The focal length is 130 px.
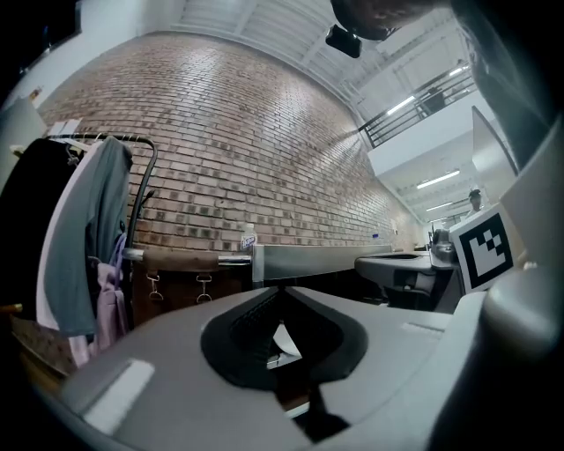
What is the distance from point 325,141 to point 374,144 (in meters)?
2.489

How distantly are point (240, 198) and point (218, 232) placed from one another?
0.246 meters

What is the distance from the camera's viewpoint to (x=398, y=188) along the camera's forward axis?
8.705 feet

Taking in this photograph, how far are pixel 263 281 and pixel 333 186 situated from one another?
1328mm

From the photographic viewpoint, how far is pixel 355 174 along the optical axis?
5.754 ft

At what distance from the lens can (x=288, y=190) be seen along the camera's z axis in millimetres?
989

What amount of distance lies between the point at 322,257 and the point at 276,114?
59.46 inches

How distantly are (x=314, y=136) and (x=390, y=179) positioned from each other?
2230 mm

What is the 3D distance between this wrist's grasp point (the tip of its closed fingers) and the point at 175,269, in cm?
23.2

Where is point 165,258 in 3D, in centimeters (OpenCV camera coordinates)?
(-22.0, 6.4, 19.9)

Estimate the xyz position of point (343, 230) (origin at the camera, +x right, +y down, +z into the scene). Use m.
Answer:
(0.603, 0.058, 1.240)

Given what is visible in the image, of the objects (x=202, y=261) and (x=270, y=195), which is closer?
(x=202, y=261)

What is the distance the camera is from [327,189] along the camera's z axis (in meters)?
1.262

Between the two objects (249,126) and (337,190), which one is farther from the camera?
(337,190)

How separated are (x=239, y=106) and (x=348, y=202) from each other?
1.501m

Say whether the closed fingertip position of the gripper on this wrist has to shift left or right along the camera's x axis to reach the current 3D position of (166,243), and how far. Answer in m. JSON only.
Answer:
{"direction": "left", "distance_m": 0.569}

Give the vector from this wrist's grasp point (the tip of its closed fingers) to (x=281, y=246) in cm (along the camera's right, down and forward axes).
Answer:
(-0.9, -0.2, 20.1)

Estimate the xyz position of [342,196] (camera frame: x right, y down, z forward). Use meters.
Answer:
(0.668, -0.307, 1.382)

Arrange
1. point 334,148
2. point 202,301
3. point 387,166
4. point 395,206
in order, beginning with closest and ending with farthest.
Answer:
point 202,301 < point 334,148 < point 387,166 < point 395,206

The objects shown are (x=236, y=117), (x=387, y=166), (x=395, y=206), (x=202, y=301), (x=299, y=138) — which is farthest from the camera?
(x=395, y=206)

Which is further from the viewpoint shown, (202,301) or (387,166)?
(387,166)

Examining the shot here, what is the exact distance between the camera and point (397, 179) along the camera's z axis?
236.2 cm

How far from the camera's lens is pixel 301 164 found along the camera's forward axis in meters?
1.154

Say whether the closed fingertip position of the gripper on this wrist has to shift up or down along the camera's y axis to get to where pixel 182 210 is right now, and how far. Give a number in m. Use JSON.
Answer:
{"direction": "up", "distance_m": 0.128}

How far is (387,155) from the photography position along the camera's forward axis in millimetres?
2164

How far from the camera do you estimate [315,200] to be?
1.126m

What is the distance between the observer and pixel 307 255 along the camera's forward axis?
1.116ft
